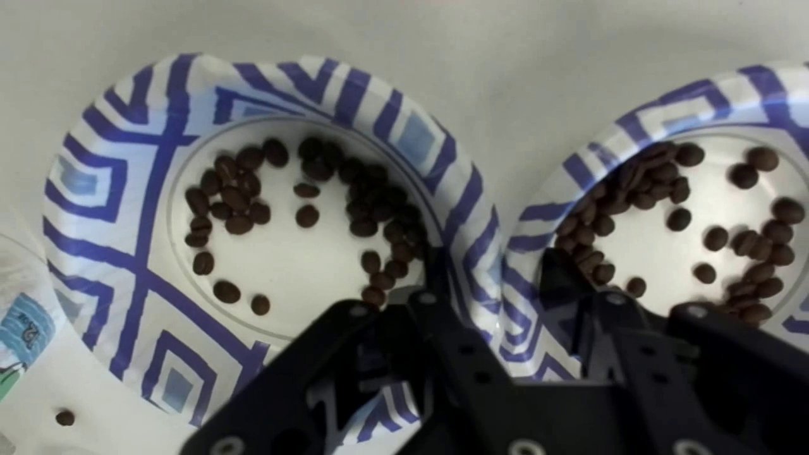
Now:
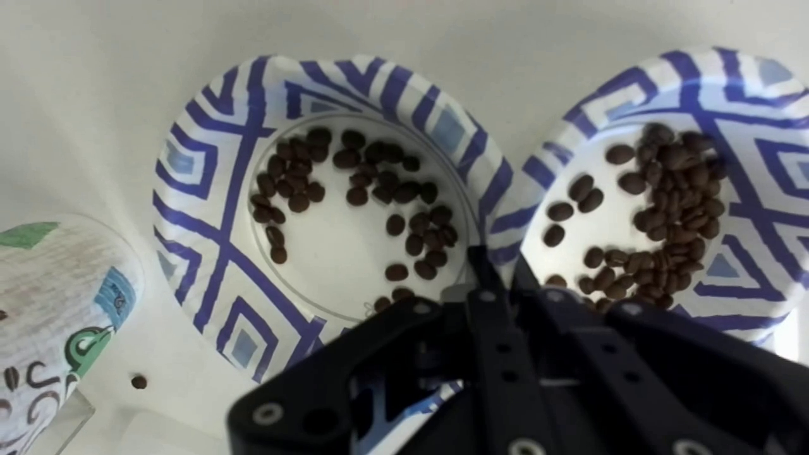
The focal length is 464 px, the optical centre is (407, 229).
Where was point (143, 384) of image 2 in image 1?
[70, 420]
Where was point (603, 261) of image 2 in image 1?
hidden
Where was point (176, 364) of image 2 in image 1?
[108, 399]
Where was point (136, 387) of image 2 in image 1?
[61, 424]
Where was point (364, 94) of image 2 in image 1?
[315, 102]
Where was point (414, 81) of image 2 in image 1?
[374, 86]
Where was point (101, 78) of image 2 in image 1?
out of view
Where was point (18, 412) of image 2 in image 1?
out of view
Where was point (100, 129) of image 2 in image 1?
[6, 131]
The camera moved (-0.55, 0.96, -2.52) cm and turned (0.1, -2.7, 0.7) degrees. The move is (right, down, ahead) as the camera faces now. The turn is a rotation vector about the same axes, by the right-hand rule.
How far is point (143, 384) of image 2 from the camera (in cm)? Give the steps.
Match in image 1: (70, 420)
Lens distortion: small
Corrected for the turn = (70, 420) rotated by (-0.1, 2.7, -0.7) degrees = (104, 419)
Parallax in x = 104 - 143 = -39 px
Pixels from centre = 104 - 407 = -303 px
Depth = (focal length * move right - pixels from centre * move ahead) / parallax = (464 * (-0.55) - (-303) * (-2.52)) / (-39) = (-255.2 - 763.56) / (-39) = -1018.76 / (-39) = 26.1 cm
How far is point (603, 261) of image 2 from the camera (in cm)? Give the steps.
Match in image 1: hidden, so can't triangulate
Estimated depth ~ 20.1 cm
